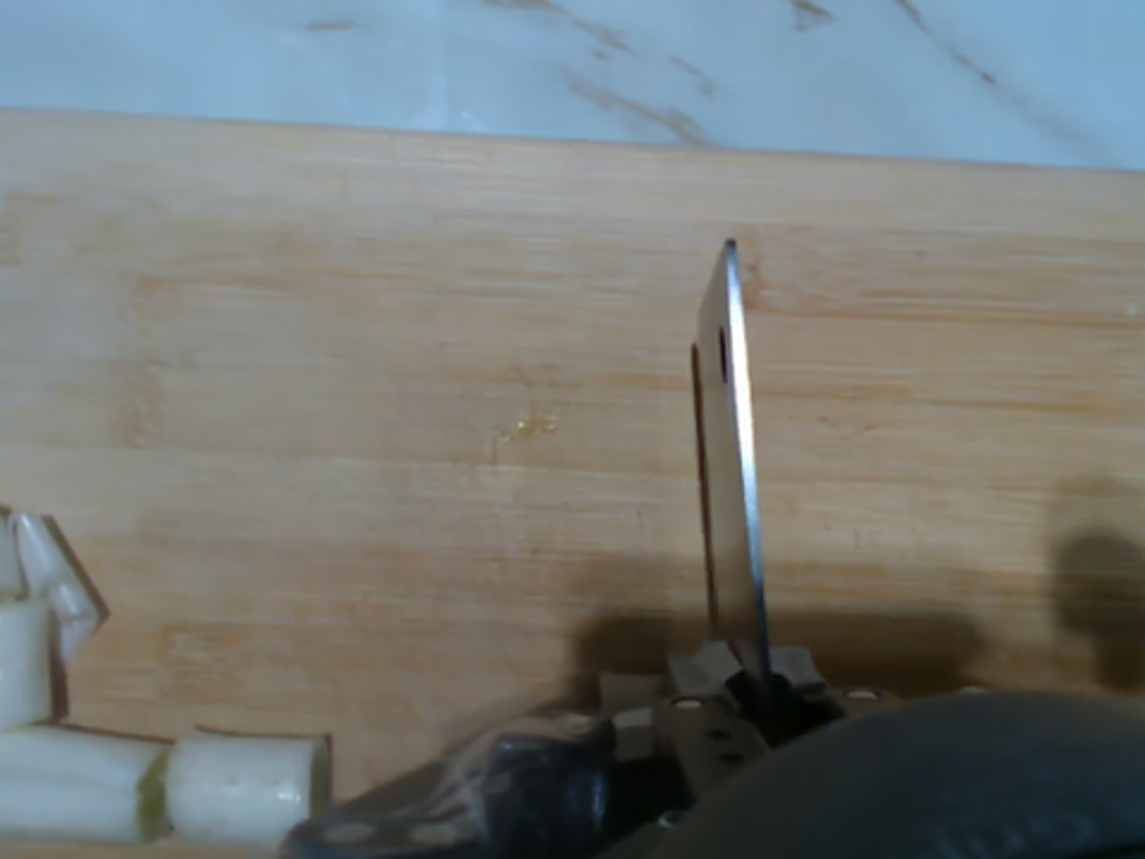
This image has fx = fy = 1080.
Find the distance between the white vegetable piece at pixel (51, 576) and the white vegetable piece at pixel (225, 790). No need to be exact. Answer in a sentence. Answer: The distance is about 63 mm.
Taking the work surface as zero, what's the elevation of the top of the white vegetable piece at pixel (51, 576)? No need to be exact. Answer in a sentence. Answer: Its top is 23 mm up.
